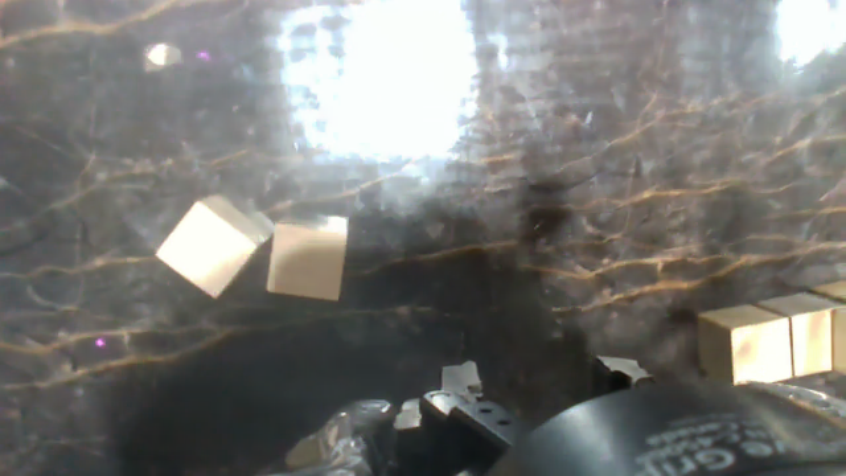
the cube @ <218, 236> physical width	0.030m
